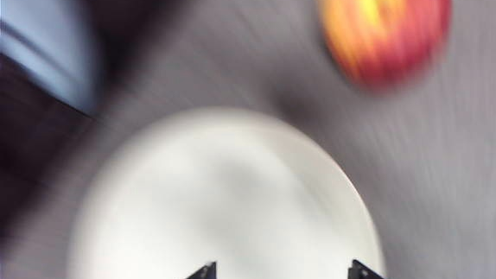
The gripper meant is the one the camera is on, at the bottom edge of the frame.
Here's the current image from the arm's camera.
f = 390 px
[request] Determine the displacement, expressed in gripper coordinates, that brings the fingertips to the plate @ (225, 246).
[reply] left: 40 mm; down: 59 mm; forward: 131 mm
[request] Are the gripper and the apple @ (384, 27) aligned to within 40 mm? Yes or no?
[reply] no
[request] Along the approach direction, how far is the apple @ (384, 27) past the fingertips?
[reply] approximately 108 mm
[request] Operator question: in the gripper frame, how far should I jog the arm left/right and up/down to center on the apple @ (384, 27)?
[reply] right: 53 mm; up: 82 mm
